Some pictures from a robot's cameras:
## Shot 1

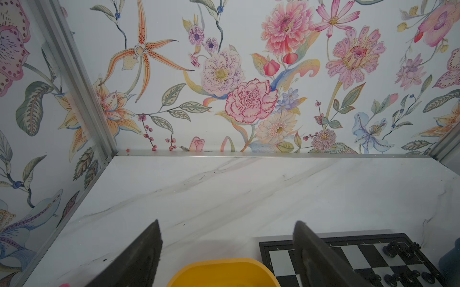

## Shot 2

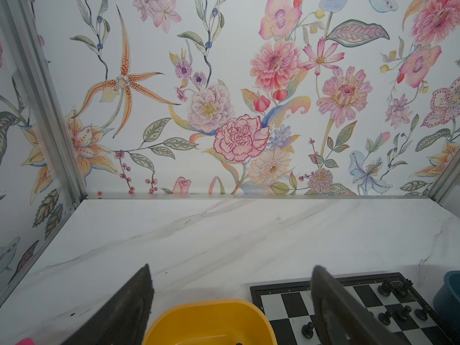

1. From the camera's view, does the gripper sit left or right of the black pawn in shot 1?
Left.
